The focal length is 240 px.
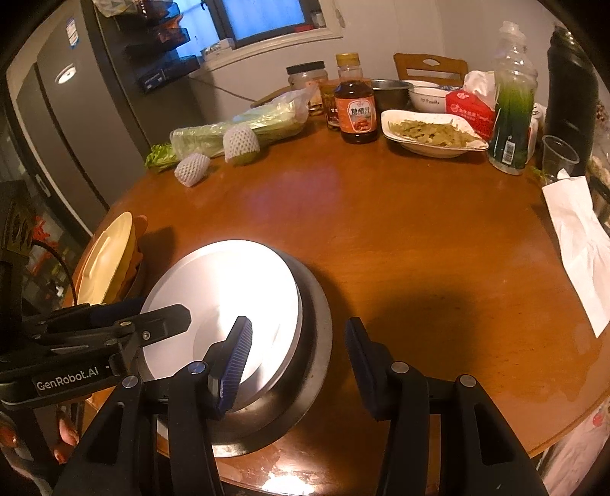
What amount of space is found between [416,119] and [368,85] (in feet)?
0.40

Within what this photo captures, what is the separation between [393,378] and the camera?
7.0 centimetres

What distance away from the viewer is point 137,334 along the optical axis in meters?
0.10

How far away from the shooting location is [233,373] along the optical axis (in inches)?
3.16

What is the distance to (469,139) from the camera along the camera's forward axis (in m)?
0.26

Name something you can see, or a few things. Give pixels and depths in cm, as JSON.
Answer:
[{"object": "pale plate", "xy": [229, 301], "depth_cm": 16.3}]

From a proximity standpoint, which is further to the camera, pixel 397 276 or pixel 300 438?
pixel 397 276

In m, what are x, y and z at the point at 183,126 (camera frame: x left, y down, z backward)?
(0.646, -0.737, -1.017)

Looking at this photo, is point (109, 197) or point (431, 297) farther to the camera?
point (109, 197)

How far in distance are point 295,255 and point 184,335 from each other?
118mm

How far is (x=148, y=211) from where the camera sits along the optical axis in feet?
1.20

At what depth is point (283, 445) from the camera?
115mm

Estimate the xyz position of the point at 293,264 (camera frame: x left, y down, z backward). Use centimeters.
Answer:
(0.5, 0.2, -14.8)

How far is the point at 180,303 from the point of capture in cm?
14.8

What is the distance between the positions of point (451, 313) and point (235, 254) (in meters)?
0.16

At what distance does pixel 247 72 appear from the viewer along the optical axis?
101.1 cm

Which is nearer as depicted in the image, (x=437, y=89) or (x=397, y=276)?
(x=397, y=276)

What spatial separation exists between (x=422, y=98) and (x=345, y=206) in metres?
0.35
